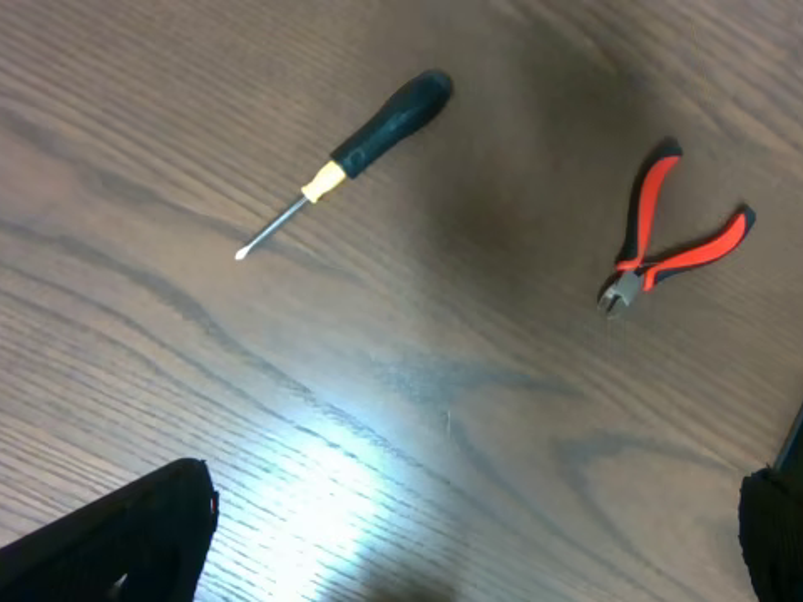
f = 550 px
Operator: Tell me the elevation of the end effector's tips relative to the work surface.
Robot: 214 millimetres
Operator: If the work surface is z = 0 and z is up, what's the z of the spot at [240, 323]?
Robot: 0 millimetres
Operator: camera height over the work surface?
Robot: 310 millimetres
